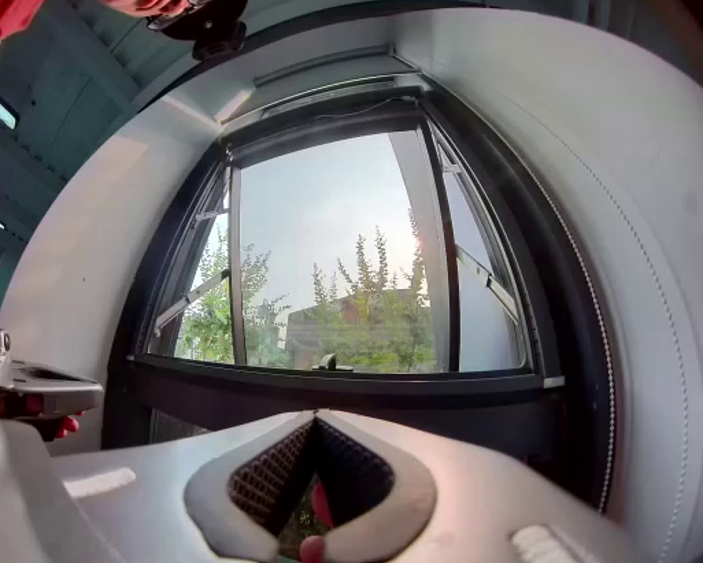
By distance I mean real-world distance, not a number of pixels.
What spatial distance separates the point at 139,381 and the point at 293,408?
34.5cm

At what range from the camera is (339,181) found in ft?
2.12

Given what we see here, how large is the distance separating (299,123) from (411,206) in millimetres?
436

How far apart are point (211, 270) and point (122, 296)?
298mm

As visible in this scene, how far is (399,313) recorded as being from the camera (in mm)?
593

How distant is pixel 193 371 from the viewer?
0.23 meters

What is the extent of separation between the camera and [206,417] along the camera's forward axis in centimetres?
21.2

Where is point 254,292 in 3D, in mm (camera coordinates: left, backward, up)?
(322, -645, -32)

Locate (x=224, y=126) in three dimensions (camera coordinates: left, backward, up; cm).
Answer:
(46.7, -64.2, 63.3)

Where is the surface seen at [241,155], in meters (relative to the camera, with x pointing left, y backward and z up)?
(0.378, -0.648, 0.475)

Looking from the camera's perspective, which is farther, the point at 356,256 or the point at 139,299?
the point at 356,256

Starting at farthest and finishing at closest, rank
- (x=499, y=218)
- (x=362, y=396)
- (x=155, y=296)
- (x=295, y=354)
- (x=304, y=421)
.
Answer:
(x=295, y=354), (x=155, y=296), (x=499, y=218), (x=362, y=396), (x=304, y=421)

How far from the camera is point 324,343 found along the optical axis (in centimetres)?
60.7

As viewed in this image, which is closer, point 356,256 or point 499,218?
point 499,218

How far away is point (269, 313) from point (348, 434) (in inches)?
24.44

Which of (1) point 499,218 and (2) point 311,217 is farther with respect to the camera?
(2) point 311,217

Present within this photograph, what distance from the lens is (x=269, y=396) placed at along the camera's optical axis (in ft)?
0.70

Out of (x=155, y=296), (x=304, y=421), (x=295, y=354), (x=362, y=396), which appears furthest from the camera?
(x=295, y=354)

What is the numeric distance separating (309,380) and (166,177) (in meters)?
0.63

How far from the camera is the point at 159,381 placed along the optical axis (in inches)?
9.43

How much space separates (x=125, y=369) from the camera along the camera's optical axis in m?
0.25

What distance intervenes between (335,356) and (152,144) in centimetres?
78.4

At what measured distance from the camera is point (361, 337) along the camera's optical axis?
0.60 metres
